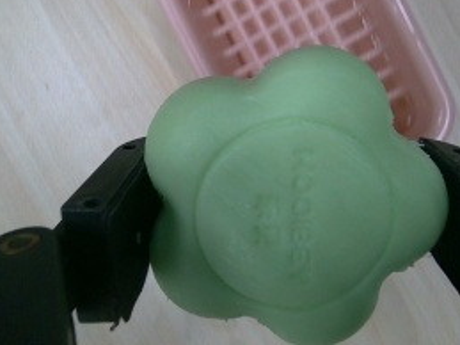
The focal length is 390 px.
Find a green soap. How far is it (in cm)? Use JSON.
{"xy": [304, 194], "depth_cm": 6.8}
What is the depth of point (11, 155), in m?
0.185
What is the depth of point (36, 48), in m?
0.184
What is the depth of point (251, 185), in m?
0.068
